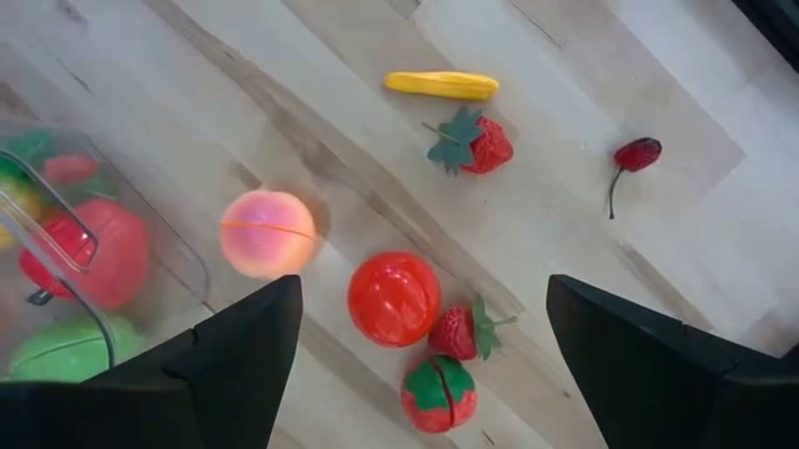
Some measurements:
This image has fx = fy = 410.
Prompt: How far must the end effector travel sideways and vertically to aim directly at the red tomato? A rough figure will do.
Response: Left by 0.01m / down by 0.06m.

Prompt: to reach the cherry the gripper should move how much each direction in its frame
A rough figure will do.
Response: Right by 0.13m / up by 0.01m / forward by 0.14m.

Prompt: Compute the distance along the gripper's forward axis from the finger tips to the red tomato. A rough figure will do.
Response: Approximately 0.10m.

